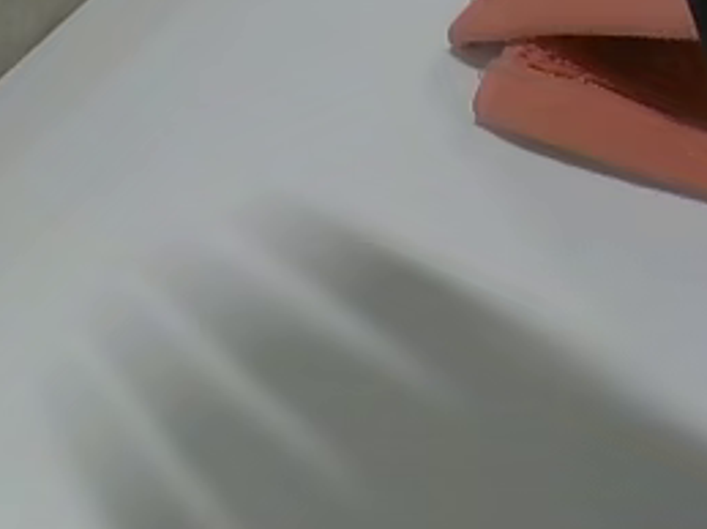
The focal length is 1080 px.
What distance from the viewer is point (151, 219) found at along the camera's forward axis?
0.356 meters

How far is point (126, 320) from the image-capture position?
0.314 m

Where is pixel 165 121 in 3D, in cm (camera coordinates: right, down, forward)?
(-7.4, -5.6, 41.2)

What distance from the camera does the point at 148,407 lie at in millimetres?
272

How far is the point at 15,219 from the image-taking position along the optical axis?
1.416ft

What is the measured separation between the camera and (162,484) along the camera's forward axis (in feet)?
0.809

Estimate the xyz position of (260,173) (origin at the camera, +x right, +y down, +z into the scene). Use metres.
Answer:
(-0.030, -0.029, 0.335)

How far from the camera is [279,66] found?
0.384m

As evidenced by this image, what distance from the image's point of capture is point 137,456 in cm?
26.0

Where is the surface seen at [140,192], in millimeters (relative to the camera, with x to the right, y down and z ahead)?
(-77, -26, 379)

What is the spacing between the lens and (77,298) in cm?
34.4

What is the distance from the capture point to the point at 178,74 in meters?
0.441
